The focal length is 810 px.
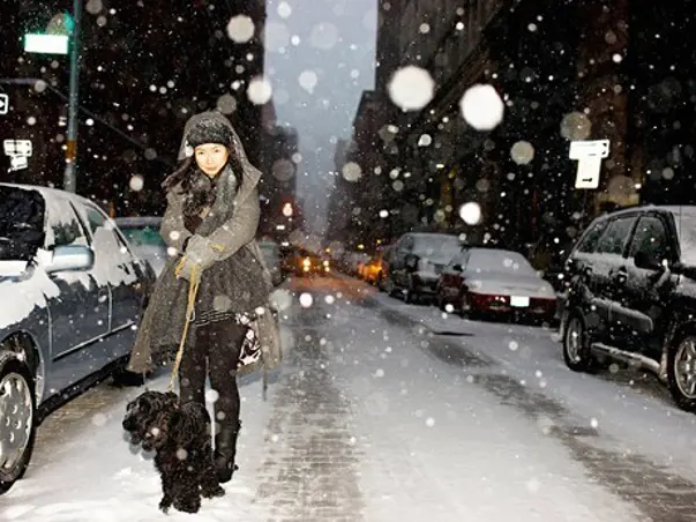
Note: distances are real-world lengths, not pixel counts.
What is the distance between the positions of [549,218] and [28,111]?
17.0m

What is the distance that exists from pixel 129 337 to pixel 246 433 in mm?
1848

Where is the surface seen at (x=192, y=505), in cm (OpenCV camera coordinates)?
(-77, 121, 399)

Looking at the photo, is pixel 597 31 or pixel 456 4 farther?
pixel 456 4

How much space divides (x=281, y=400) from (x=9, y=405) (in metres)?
3.19

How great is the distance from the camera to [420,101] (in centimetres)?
6617

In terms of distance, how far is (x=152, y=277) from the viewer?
828 centimetres

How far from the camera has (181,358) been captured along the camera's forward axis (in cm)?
419

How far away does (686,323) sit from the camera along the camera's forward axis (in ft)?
23.7

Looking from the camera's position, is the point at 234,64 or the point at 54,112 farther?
the point at 234,64

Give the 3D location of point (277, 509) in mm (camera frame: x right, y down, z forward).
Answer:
(-367, 1295, 4205)

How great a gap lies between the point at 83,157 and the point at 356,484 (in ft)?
84.5

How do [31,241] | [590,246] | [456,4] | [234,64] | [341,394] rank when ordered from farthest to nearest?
[234,64]
[456,4]
[590,246]
[341,394]
[31,241]

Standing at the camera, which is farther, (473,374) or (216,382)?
(473,374)

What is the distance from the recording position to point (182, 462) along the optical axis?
3.86 metres

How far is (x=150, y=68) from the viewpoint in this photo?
117ft

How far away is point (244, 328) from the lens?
420 centimetres

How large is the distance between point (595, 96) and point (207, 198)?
22.5 meters

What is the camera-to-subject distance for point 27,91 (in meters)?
22.7

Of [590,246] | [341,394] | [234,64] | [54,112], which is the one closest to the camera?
[341,394]

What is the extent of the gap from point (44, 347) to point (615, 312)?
600cm

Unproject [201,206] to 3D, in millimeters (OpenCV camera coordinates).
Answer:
(-752, -281, 4144)

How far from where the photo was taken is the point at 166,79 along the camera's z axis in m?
38.8
